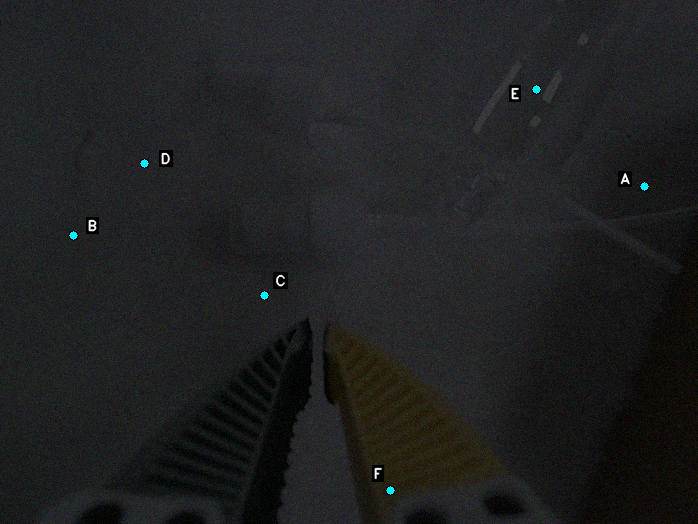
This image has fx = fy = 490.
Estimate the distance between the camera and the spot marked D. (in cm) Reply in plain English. Looking through the camera, the spot marked D is about 15.8cm away.
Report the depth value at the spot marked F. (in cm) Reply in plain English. Seen from the camera, the spot marked F lies at a depth of 8.3cm.
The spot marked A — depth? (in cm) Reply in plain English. The spot marked A appears at a camera distance of 15.9cm.
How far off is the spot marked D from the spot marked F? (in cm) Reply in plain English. Between the spot marked F and the spot marked D, the distance is 12.4cm.
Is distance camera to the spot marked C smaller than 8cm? no
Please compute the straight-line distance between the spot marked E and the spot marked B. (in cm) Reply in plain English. distance from the spot marked E to the spot marked B is roughly 15.4cm
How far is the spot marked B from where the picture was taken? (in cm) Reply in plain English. The camera sees the spot marked B at a depth of 15.7cm.
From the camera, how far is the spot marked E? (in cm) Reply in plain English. The distance from the camera to the spot marked E comes out to 15.8cm.
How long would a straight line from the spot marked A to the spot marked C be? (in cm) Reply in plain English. The Euclidean distance from the spot marked A to the spot marked C measures 12.6cm.
